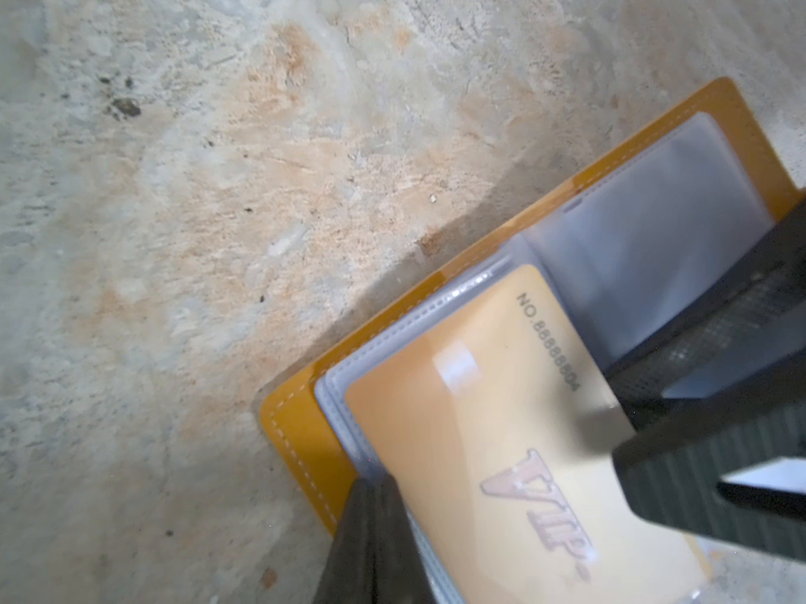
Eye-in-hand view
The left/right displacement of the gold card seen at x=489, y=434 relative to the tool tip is 2.8 centimetres to the right.
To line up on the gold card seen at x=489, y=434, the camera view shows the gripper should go up.
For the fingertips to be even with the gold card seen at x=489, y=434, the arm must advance 0.6 centimetres.
